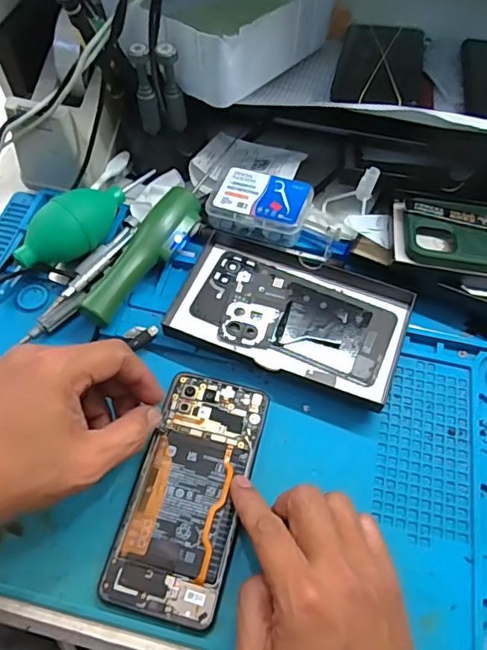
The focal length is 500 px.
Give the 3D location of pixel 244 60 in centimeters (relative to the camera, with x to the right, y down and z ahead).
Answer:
(0.1, -21.3, 40.3)

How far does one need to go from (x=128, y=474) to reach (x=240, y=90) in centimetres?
31.7

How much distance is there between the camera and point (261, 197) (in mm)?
426

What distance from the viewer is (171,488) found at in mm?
339

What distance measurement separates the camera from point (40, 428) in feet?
0.872

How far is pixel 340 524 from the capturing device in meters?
0.292

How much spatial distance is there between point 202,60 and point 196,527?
1.124 feet

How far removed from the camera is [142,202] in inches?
18.46

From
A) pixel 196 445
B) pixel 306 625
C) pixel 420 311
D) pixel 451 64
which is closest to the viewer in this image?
pixel 306 625

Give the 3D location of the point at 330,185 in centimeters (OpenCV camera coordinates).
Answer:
(8.7, -13.9, 49.8)

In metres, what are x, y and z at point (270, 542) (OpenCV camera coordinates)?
(0.015, 0.123, 0.281)

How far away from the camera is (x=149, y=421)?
328 mm

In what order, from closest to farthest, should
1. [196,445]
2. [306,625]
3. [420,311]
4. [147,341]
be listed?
[306,625] < [196,445] < [147,341] < [420,311]

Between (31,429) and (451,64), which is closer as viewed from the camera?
(31,429)

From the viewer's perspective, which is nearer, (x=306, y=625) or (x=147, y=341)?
(x=306, y=625)

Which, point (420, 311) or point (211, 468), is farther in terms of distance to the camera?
point (420, 311)

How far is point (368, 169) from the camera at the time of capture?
433mm

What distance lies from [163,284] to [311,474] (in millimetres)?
201

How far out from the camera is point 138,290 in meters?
0.419

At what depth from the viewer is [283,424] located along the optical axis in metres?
0.369

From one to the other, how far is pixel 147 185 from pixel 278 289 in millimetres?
167

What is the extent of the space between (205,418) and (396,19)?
469 millimetres

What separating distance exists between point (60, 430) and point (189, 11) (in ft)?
1.328
